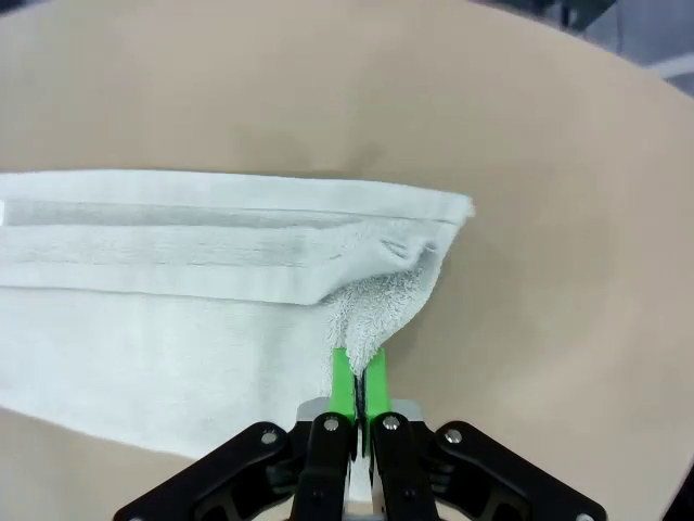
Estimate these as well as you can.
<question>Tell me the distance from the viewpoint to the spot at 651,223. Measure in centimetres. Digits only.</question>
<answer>21.1</answer>
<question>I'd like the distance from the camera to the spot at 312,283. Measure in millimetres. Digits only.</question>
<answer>178</answer>
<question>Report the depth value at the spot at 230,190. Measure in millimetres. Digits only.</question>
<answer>178</answer>
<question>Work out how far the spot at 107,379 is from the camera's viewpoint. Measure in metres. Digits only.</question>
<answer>0.191</answer>
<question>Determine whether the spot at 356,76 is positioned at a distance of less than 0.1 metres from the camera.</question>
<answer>no</answer>
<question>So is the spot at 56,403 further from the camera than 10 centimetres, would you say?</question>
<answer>yes</answer>
